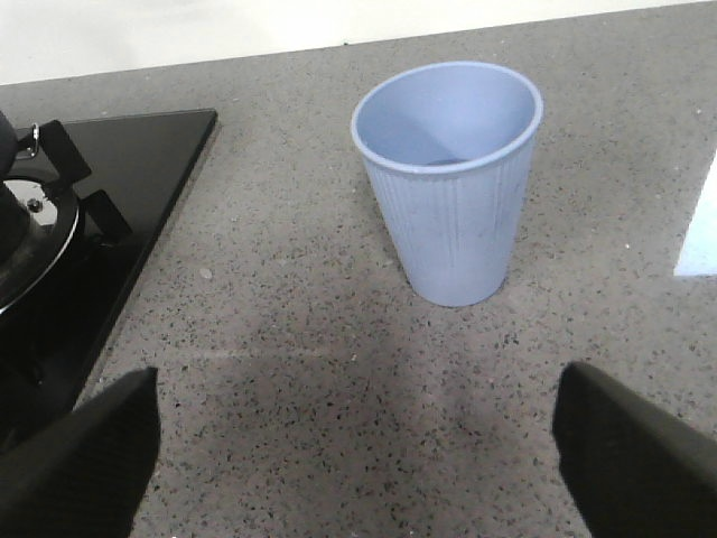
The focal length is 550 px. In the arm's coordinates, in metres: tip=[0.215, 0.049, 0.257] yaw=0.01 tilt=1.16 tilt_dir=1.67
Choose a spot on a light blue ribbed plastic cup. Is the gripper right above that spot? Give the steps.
Light blue ribbed plastic cup: at (444, 133)
Where the gripper would land: below the image
Error right in the image ≈ 0.034 m
Error up in the image ≈ 0.184 m
Image right, in the arm's axes = (cos(yaw), sin(yaw)) = (cos(0.01), sin(0.01)) = (1.000, 0.010)
Image up, in the arm's axes = (-sin(yaw), cos(yaw)) = (-0.010, 1.000)
Move = error right * image right + error up * image up = 0.034 * (1.000, 0.010) + 0.184 * (-0.010, 1.000) = (0.032, 0.184) m
Goal = tip + move = (0.215, 0.049) + (0.032, 0.184) = (0.247, 0.233) m
Length of the move = sqrt(0.032^2 + 0.184^2) = 0.187 m
Lined up (within 0.02 m)? 0.187 >= 0.02, so no
